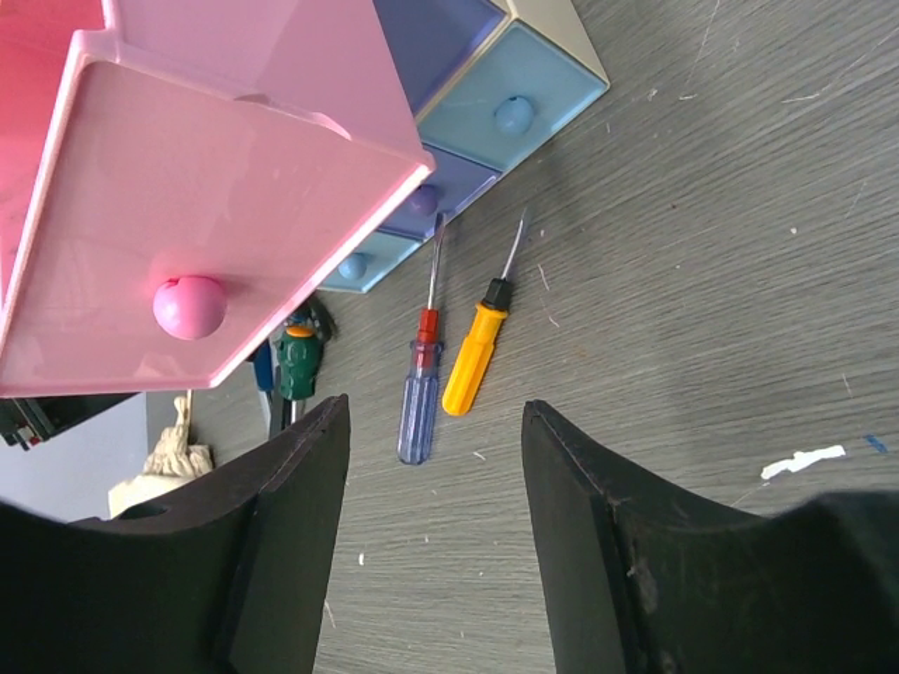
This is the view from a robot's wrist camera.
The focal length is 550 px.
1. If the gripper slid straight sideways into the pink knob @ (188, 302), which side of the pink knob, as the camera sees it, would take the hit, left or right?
Right.
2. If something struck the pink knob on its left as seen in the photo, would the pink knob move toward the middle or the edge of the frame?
The middle.
